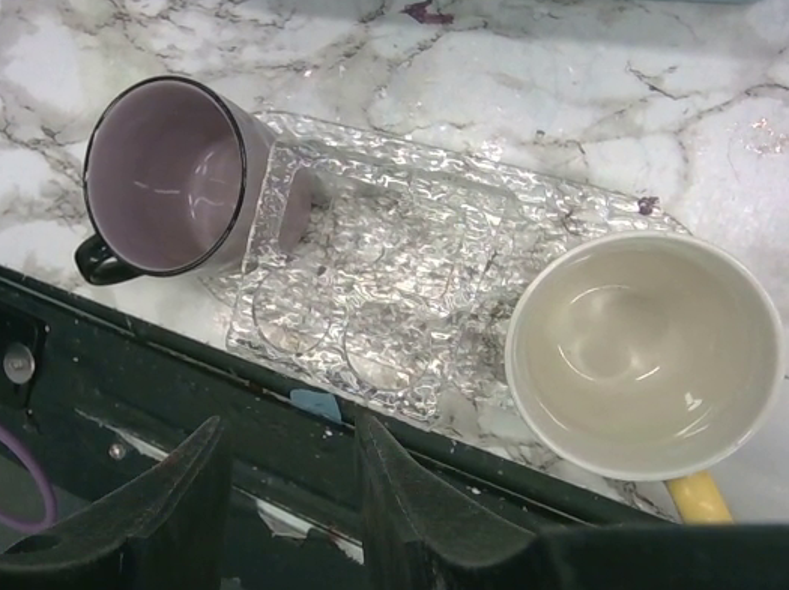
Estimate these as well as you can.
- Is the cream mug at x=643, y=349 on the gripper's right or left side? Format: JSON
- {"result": "right"}
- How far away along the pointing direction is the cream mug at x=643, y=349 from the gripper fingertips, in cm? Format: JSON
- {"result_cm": 9.7}
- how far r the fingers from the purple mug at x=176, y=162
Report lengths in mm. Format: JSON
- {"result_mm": 228}
